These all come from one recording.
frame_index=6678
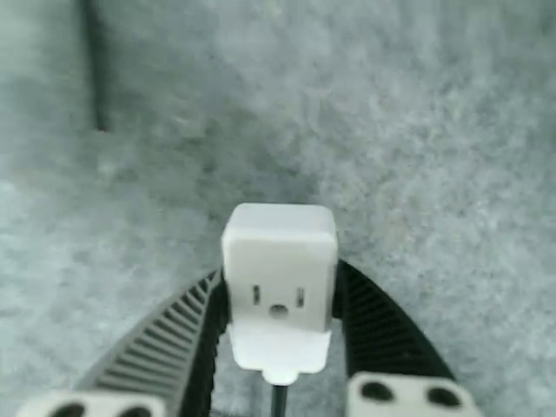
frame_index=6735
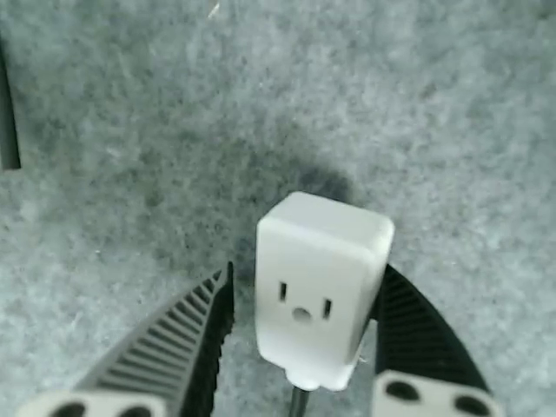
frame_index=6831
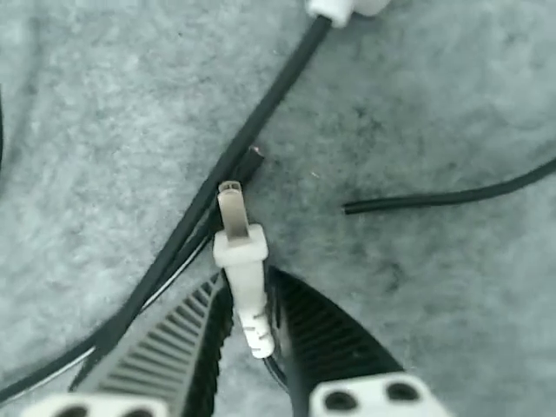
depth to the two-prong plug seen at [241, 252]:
110 millimetres.
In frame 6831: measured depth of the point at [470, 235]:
133 millimetres.
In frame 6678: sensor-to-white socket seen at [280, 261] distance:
106 millimetres.
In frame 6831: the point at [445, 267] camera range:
134 millimetres.
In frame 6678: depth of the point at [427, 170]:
136 millimetres.
